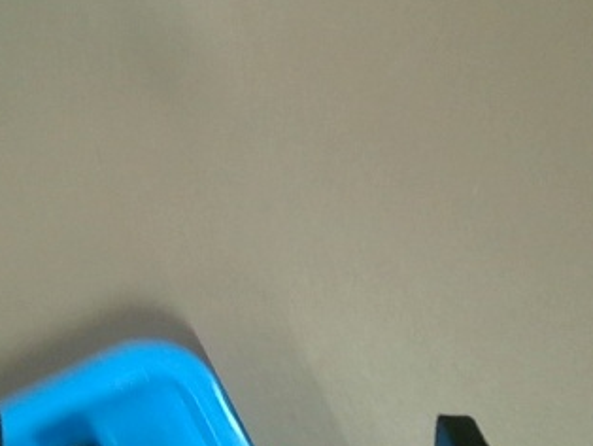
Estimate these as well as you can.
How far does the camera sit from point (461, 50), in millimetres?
377 millimetres
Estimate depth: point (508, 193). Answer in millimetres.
391 millimetres
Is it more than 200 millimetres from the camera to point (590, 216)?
Yep
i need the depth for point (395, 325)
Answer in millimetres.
393 millimetres
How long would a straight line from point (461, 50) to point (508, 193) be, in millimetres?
80 millimetres
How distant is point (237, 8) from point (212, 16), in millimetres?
13 millimetres
